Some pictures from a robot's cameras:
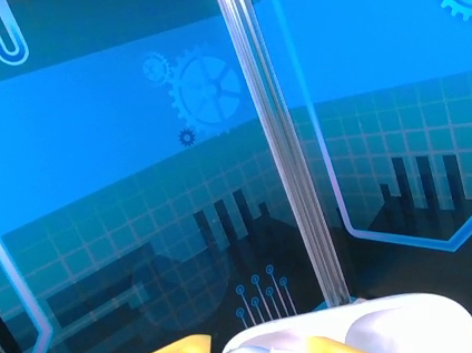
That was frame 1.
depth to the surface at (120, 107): 69cm
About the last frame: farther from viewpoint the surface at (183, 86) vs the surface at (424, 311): The surface at (183, 86)
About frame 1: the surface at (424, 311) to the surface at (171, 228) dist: 67cm
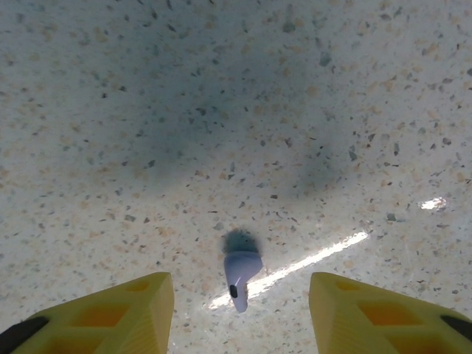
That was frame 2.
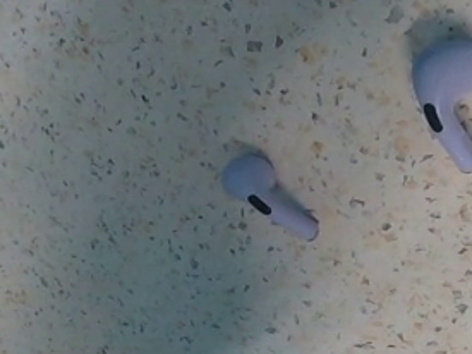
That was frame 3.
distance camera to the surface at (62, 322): 29cm
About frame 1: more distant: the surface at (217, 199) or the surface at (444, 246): The surface at (217, 199)
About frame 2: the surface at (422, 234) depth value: 12cm
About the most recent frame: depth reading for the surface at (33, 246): 28cm
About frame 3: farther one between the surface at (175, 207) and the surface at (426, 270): The surface at (175, 207)
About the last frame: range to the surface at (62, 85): 23cm
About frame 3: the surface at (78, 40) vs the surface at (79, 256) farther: The surface at (79, 256)
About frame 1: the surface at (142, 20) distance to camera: 71cm
